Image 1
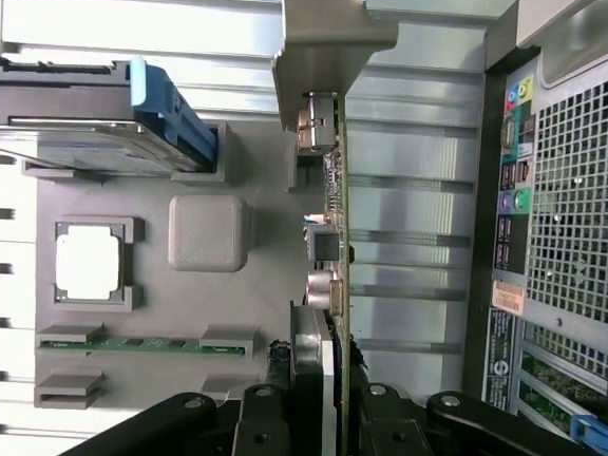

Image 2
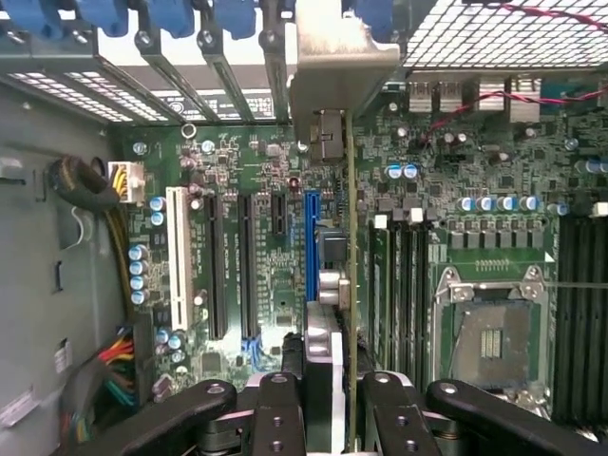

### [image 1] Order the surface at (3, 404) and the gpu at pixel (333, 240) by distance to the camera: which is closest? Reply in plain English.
It's the gpu at pixel (333, 240).

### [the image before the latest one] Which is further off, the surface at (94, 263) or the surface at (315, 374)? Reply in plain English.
The farther one is the surface at (94, 263).

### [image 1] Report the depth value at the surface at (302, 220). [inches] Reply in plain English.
Looks like 11.6 inches.

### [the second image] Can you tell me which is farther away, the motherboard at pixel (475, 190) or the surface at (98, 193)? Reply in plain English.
My answer is the motherboard at pixel (475, 190).

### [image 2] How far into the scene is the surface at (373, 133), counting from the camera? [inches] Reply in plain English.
About 9.1 inches.

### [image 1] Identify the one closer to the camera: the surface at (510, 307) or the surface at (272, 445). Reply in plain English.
the surface at (272, 445)

